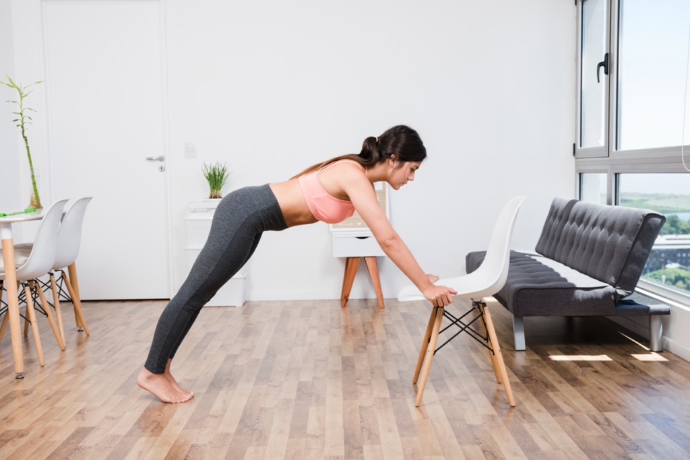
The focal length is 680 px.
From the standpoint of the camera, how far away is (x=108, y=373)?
131 inches

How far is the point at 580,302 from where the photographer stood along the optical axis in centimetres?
352

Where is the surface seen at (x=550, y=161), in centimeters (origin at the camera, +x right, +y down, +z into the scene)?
(158, -53, 522)

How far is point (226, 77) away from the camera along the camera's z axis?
203 inches

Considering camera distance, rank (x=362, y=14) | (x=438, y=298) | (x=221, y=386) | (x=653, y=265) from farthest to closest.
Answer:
(x=362, y=14) → (x=653, y=265) → (x=221, y=386) → (x=438, y=298)

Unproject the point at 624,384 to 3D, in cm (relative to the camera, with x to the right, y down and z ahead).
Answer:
(124, 69, 302)

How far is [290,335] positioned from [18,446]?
1861 millimetres

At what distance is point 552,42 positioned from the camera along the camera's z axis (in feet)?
16.9

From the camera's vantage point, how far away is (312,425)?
260 centimetres

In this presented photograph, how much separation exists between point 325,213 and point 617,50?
2682 mm

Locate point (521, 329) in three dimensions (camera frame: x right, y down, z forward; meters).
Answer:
(0.95, 0.53, 3.63)

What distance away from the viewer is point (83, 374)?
331cm

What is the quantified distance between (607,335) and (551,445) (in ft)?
5.71

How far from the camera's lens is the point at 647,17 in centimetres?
391

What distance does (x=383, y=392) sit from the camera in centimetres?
298

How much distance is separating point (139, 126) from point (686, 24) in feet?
12.3

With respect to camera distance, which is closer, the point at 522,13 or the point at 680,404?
the point at 680,404

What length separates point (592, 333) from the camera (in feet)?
13.1

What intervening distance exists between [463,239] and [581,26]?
1.80 metres

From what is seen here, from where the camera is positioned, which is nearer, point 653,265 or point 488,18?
point 653,265

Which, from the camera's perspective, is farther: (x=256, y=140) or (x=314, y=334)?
(x=256, y=140)

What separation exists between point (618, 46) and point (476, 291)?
7.84ft

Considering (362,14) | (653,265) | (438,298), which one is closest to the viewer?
(438,298)
